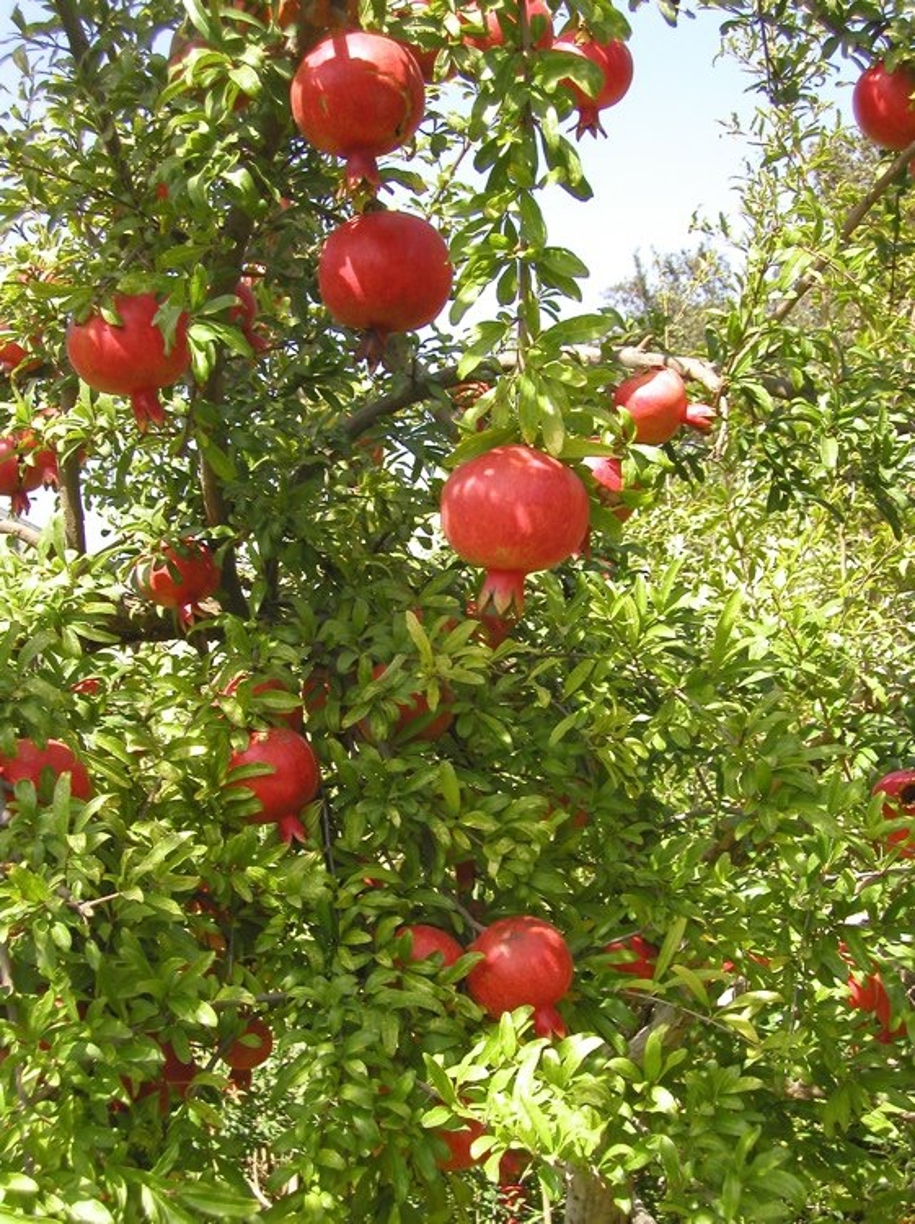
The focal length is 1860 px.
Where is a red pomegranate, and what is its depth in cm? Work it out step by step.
Position in the image: (512, 518)
Edge pixels: (485, 609), (532, 447)
Span in the image = √((532 − 485)² + (609 − 447)²) = 169 px
True span ≈ 10.7 cm
Depth = focal length × true span / span in the image = 1860 × 10.7 / 169 = 117.8 cm
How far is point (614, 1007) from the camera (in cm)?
145.2
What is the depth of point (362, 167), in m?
1.304
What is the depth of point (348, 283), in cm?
135.0
